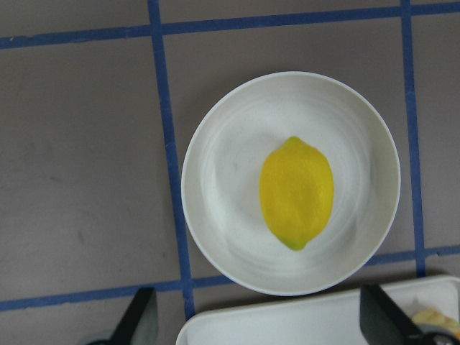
Which word should not go in the gap of 'in real life, the bowl @ (275, 107) is ___ than the lemon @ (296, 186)', smaller or bigger?
smaller
Suppose a drawer is sized exactly for the bowl @ (275, 107). Could the lemon go in it?
yes
